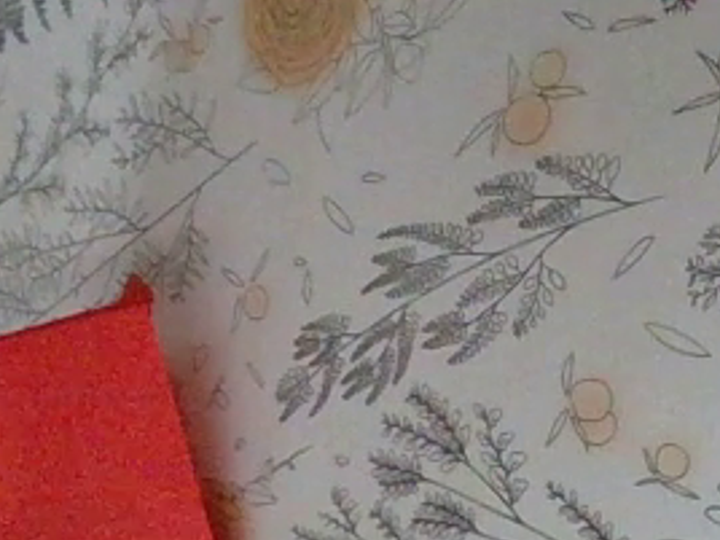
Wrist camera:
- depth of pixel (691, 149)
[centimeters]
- Approximately 19.8 centimeters.
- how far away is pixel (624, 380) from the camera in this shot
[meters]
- 0.204 meters or so.
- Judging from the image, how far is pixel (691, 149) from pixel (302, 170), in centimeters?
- Looks like 10.2 centimeters.
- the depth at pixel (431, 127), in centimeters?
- 24.0 centimeters from the camera.
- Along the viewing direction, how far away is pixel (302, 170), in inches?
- Depth: 10.5 inches.
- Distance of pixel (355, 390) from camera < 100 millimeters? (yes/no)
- No.
